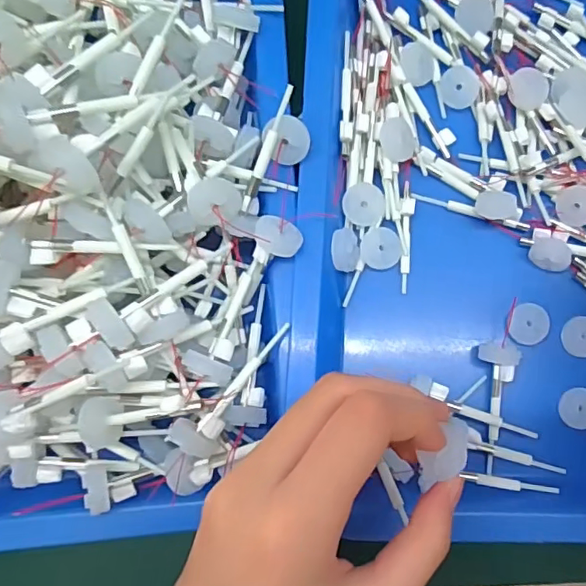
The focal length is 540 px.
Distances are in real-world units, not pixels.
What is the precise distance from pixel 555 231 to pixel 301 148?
136mm

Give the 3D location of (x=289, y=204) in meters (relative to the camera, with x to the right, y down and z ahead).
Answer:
(0.001, -0.041, 0.262)

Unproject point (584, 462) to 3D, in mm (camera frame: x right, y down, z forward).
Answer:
(147, 86, 245)

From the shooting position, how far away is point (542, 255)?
256 millimetres

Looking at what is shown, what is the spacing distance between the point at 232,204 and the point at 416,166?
0.102 metres

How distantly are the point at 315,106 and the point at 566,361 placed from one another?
7.03 inches

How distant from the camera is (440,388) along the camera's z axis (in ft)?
0.826

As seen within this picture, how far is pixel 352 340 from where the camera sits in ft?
0.894

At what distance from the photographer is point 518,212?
26.3cm

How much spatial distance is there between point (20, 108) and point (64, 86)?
27 mm

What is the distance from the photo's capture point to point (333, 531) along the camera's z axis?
0.149 m

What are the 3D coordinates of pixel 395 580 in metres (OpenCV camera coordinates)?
(0.034, 0.094, 0.167)

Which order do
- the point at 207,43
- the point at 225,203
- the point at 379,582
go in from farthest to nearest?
the point at 207,43 > the point at 225,203 > the point at 379,582

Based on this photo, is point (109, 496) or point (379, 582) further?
point (109, 496)

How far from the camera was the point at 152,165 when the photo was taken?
260 millimetres

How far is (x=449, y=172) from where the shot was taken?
277 mm

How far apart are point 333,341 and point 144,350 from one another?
0.289 feet

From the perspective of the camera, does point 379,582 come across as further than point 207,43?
No

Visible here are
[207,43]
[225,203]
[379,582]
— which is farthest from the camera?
[207,43]

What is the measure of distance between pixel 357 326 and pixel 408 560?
12.6 cm

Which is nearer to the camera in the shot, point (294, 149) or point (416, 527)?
point (416, 527)

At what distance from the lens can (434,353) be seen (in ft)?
0.875

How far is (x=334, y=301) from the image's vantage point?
0.274 m
